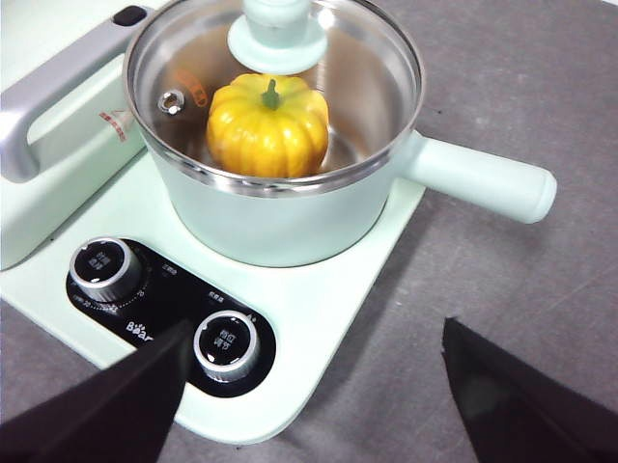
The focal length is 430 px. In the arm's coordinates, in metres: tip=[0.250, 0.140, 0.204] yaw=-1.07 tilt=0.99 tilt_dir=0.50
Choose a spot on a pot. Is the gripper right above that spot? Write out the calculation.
Pot: at (271, 222)
Where the gripper would land: (316, 447)
Error right in the image ≈ -0.025 m
Error up in the image ≈ 0.086 m
Image right, in the arm's axes = (cos(yaw), sin(yaw)) = (cos(-1.07), sin(-1.07)) = (0.480, -0.877)
Image up, in the arm's axes = (-sin(yaw), cos(yaw)) = (0.877, 0.480)
Move = error right · image right + error up · image up = -0.025 · (0.480, -0.877) + 0.086 · (0.877, 0.480) = (0.063, 0.063) m
Target = tip + move = (0.250, 0.140) + (0.063, 0.063) = (0.313, 0.203) m
Length of the move = √(0.063² + 0.063²) = 0.089 m
Lined up (within 0.02 m)? 0.089 ≥ 0.02, so no
